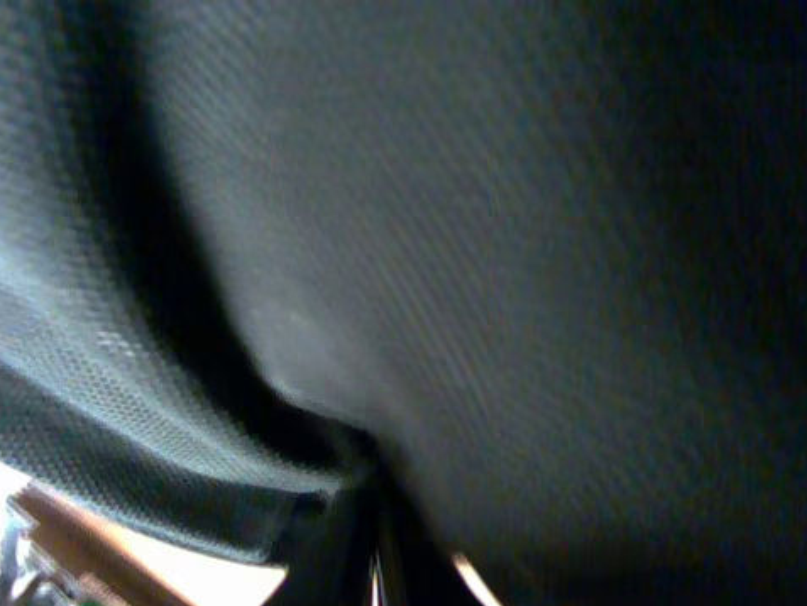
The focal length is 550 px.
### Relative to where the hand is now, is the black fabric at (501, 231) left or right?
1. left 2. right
2

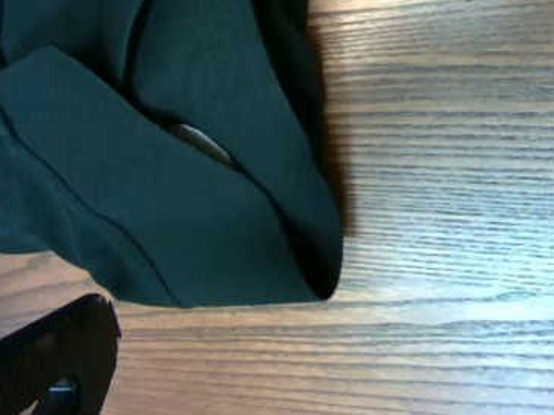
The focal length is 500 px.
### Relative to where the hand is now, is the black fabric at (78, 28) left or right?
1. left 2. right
1

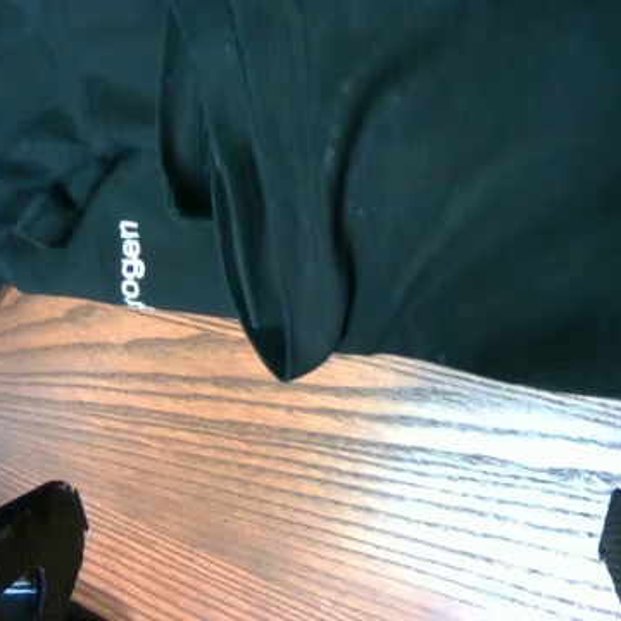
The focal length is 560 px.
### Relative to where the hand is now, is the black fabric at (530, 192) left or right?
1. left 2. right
2

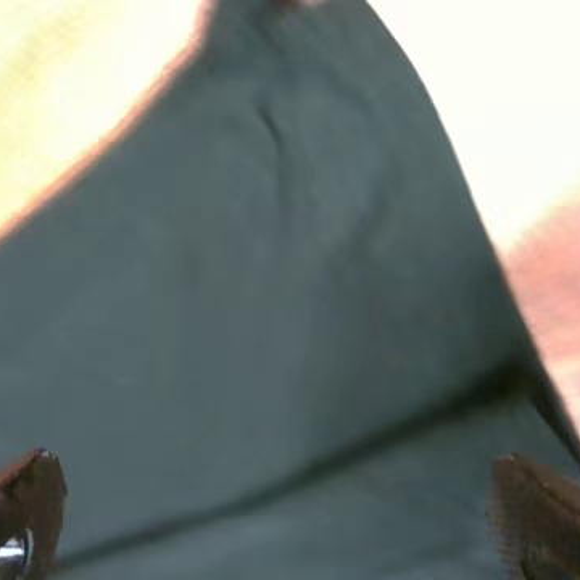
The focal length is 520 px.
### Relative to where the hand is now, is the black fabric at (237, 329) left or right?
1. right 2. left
2

